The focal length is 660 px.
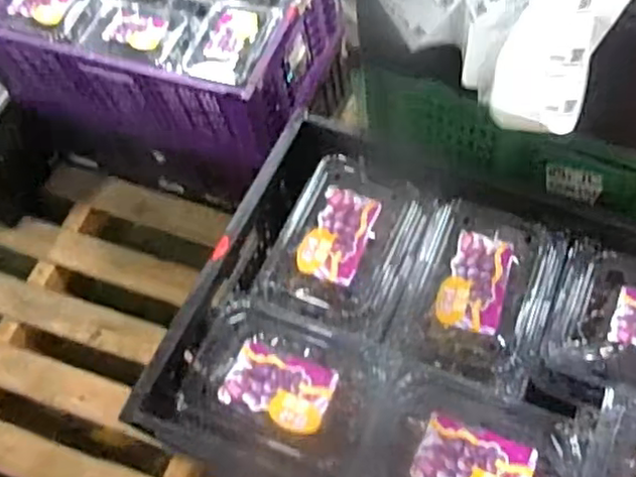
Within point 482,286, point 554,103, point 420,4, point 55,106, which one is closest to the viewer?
point 554,103

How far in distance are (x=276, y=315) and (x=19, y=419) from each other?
3.085ft

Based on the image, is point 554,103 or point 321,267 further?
point 321,267

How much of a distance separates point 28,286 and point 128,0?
0.666m

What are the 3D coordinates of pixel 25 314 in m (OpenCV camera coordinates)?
(-0.633, 0.167, 1.506)

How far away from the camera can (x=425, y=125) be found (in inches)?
34.44

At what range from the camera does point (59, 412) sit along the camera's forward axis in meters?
1.376

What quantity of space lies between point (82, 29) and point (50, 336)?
0.645 metres

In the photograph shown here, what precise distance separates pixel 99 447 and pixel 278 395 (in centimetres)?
82.5

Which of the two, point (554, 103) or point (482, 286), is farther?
point (482, 286)

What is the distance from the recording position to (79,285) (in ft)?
5.037

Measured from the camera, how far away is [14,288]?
1.534m

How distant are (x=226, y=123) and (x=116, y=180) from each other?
49.9 cm

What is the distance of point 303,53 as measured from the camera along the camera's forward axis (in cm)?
128.8

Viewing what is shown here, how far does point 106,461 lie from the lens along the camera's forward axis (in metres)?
1.317

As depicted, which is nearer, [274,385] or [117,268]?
[274,385]

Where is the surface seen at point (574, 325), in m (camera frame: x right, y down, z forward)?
(0.271, 0.092, 0.668)

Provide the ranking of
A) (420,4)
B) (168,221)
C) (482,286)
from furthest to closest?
(168,221) → (482,286) → (420,4)

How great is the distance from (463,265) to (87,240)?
113.6 centimetres

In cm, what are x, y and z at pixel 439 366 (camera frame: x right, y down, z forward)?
(13.6, 14.2, 71.4)

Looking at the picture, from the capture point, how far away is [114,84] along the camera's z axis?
1.247m

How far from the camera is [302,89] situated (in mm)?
1345

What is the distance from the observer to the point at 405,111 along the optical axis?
874 mm
